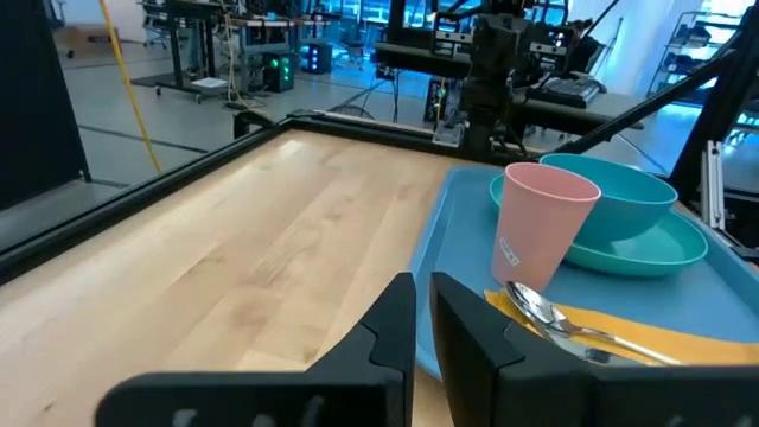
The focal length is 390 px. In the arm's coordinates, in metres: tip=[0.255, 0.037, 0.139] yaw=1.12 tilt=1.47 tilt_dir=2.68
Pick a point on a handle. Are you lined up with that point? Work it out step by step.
Handle: pixel (620, 342)
Going straight down, the gripper lands: below the image
Gap right in the image ~ 0.204 m
Gap up in the image ~ 0.147 m
Image right, in the arm's axes = (cos(yaw), sin(yaw)) = (cos(1.12), sin(1.12)) = (0.436, 0.900)
Image up, in the arm's axes = (-sin(yaw), cos(yaw)) = (-0.900, 0.436)
Move = gap right * image right + gap up * image up = 0.204 * (0.436, 0.900) + 0.147 * (-0.900, 0.436) = (-0.043, 0.248) m
New position = tip + move = (0.255, 0.037) + (-0.043, 0.248) = (0.212, 0.285) m
Length of the move = sqrt((-0.043)**2 + 0.248**2) = 0.252 m
Lined up (within 0.02 m)? 0.252 >= 0.02, so no
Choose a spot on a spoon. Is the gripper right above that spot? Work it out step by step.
Spoon: pixel (543, 312)
Going straight down, the gripper lands: below the image
Gap right in the image ~ 0.143 m
Gap up in the image ~ 0.166 m
Image right, in the arm's axes = (cos(yaw), sin(yaw)) = (cos(1.12), sin(1.12)) = (0.436, 0.900)
Image up, in the arm's axes = (-sin(yaw), cos(yaw)) = (-0.900, 0.436)
Move = gap right * image right + gap up * image up = 0.143 * (0.436, 0.900) + 0.166 * (-0.900, 0.436) = (-0.087, 0.201) m
New position = tip + move = (0.255, 0.037) + (-0.087, 0.201) = (0.168, 0.238) m
Length of the move = sqrt((-0.087)**2 + 0.201**2) = 0.219 m
Lined up (within 0.02 m)? 0.219 >= 0.02, so no
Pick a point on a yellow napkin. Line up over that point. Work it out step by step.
Yellow napkin: pixel (696, 350)
Going straight down, the gripper lands: below the image
Gap right in the image ~ 0.271 m
Gap up in the image ~ 0.145 m
Image right, in the arm's axes = (cos(yaw), sin(yaw)) = (cos(1.12), sin(1.12)) = (0.436, 0.900)
Image up, in the arm's axes = (-sin(yaw), cos(yaw)) = (-0.900, 0.436)
Move = gap right * image right + gap up * image up = 0.271 * (0.436, 0.900) + 0.145 * (-0.900, 0.436) = (-0.012, 0.307) m
New position = tip + move = (0.255, 0.037) + (-0.012, 0.307) = (0.243, 0.344) m
Length of the move = sqrt((-0.012)**2 + 0.307**2) = 0.307 m
Already lined up (within 0.02 m)? 0.307 >= 0.02, so no
